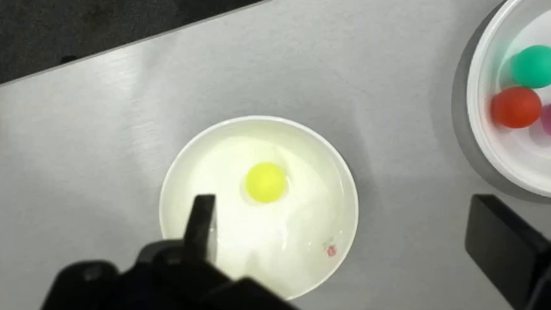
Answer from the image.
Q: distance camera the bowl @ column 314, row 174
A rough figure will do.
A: 46cm
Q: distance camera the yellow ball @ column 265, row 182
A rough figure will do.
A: 45cm
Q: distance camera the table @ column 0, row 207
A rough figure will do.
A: 48cm
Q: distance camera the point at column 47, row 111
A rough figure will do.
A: 46cm
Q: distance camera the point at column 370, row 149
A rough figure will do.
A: 48cm
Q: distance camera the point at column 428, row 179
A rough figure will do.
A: 49cm
